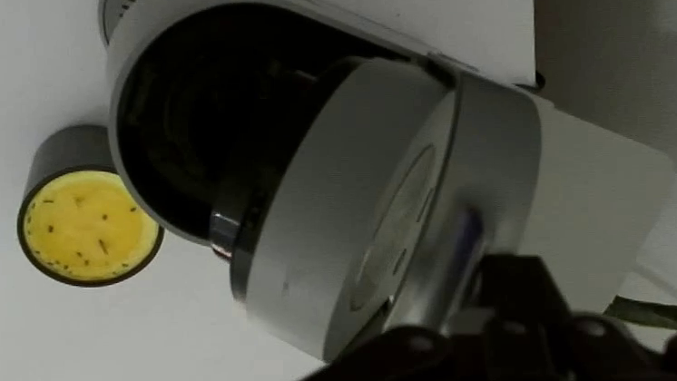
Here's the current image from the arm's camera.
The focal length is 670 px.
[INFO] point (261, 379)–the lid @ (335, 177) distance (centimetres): 54.7
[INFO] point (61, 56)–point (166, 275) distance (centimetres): 20.2
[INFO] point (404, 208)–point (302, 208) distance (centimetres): 2.8
